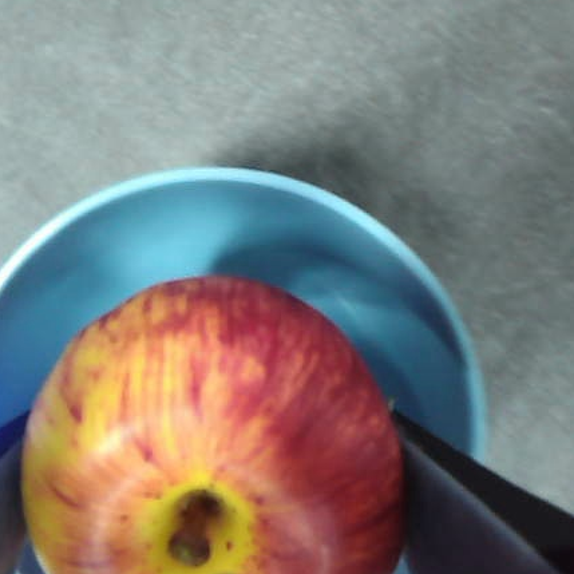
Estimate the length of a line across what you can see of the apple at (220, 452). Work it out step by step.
Real span ≈ 6.3 cm
Endpoints: (23, 452), (400, 452)
Apparent span = 400 - 23 = 377 px
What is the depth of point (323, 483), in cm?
9.1
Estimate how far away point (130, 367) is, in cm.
9.2
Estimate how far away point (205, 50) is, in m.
0.177
